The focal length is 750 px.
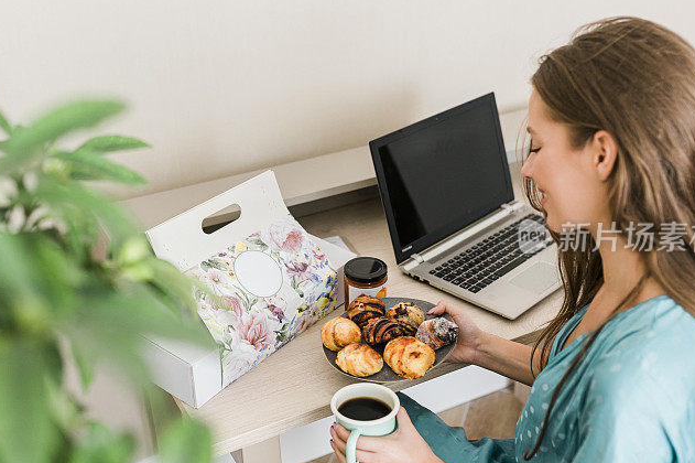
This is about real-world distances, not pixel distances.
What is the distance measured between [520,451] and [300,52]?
0.89 metres

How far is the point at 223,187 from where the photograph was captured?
148cm

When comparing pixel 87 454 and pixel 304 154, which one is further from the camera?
pixel 304 154

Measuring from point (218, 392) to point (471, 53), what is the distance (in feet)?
3.41

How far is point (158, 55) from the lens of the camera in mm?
1400

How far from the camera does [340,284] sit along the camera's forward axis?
4.24 ft

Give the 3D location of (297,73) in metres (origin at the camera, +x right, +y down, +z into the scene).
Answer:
(-0.10, -0.33, 1.56)

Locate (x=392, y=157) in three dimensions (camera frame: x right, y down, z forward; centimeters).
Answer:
(8, -14, 140)

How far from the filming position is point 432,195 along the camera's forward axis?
4.81ft

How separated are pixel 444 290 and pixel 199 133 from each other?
581mm

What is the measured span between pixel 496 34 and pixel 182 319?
5.26 ft

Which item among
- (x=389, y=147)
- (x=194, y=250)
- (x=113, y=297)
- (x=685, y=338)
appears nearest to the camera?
(x=113, y=297)

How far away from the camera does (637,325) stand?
2.98 ft

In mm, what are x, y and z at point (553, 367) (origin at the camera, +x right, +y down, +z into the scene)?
(282, 186, 1033)

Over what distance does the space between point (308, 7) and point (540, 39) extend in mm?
636

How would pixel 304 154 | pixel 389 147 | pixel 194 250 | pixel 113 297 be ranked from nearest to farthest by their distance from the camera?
pixel 113 297 → pixel 194 250 → pixel 389 147 → pixel 304 154

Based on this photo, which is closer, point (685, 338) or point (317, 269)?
point (685, 338)

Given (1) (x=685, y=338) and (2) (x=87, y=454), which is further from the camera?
(1) (x=685, y=338)

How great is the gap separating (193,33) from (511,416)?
4.50ft

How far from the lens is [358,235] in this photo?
1558 millimetres

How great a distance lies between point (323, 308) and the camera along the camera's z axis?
1.26m

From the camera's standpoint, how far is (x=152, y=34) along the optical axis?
138 centimetres

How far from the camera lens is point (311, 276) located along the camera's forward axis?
1.23 meters
